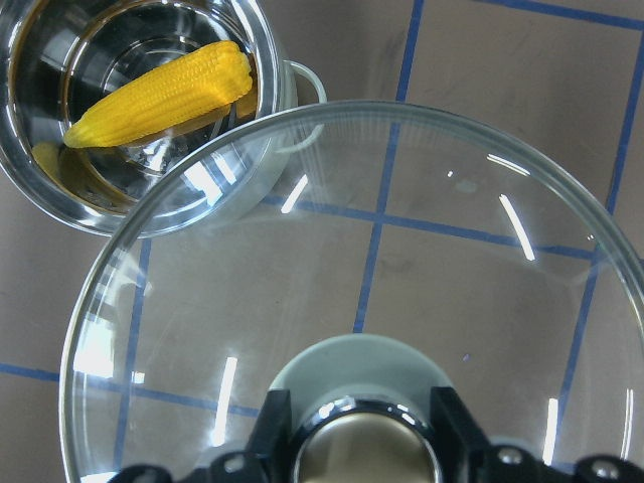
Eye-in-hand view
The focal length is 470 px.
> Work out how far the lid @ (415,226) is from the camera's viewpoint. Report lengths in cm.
48.1 centimetres
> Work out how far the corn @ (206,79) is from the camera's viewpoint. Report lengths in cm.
38.9 centimetres
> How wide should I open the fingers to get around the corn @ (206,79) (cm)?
4.7 centimetres
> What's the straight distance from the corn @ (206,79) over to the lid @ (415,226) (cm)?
24.4 centimetres
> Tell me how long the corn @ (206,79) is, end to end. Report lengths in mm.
177 millimetres
